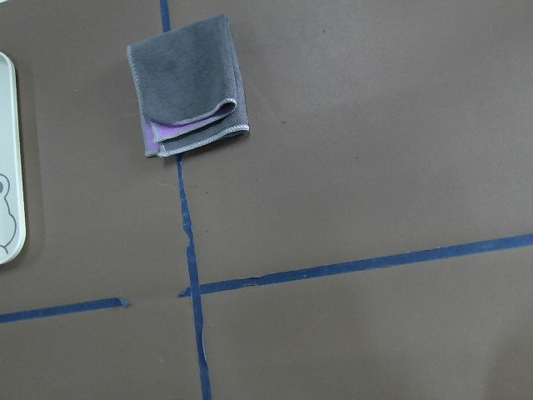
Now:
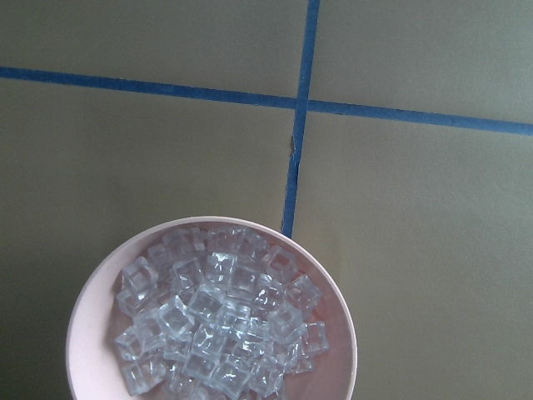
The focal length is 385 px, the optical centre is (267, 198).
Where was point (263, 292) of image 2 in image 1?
out of view
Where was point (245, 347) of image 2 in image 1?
out of view
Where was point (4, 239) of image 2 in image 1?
out of view
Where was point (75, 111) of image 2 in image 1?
[401, 289]
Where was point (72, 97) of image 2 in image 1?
[394, 276]
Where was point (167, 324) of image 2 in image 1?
out of view
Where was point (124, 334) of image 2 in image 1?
out of view
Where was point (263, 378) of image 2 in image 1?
out of view
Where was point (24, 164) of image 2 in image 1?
[365, 354]
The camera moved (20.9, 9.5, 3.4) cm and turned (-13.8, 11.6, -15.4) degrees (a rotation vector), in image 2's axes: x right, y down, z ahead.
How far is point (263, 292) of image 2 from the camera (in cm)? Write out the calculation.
In image 1: out of view, so can't triangulate
Depth by eye ≈ 31.0 cm
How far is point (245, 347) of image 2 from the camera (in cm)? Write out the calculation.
In image 1: out of view, so can't triangulate
Depth by eye ≈ 29.8 cm
